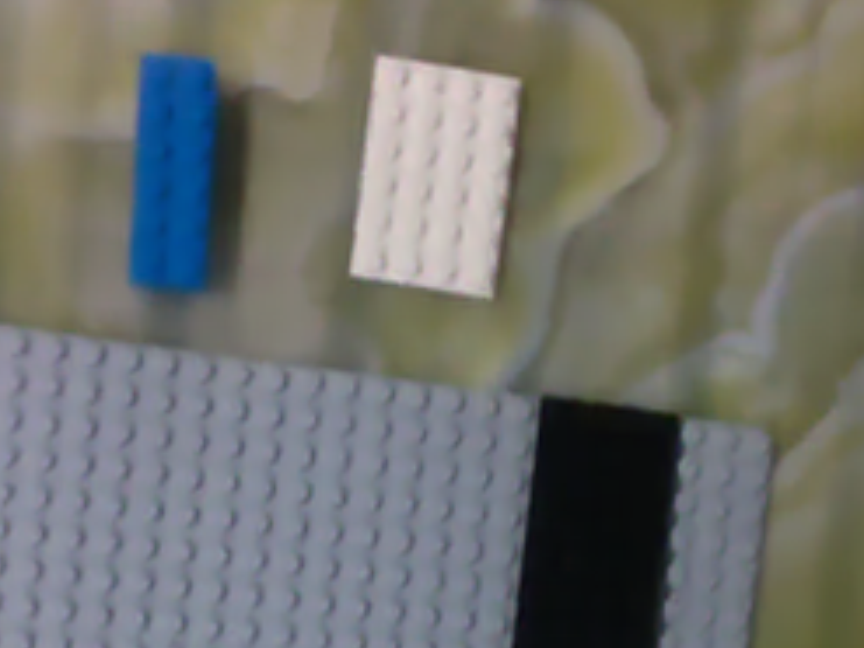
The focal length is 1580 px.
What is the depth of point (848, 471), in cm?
36.6
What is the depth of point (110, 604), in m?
0.342
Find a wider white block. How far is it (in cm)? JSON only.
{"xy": [445, 110], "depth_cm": 34.7}
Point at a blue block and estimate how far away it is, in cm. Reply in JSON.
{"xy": [173, 218], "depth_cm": 33.3}
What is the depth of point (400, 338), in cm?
35.1
